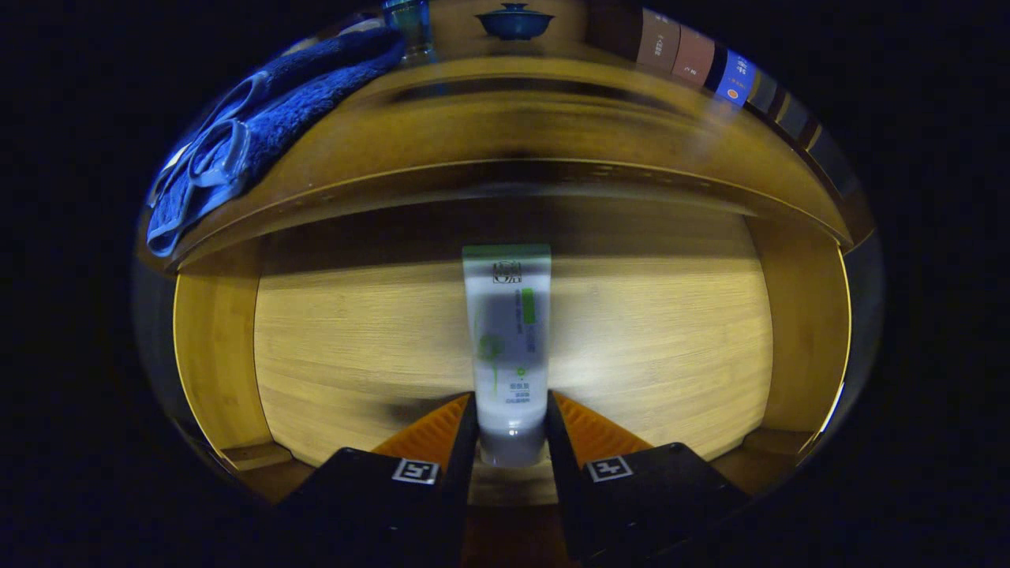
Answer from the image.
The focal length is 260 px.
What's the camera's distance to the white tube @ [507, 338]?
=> 103 millimetres
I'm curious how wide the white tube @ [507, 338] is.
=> 30 millimetres
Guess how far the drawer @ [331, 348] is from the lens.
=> 122 millimetres
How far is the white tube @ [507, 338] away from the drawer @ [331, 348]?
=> 107 millimetres
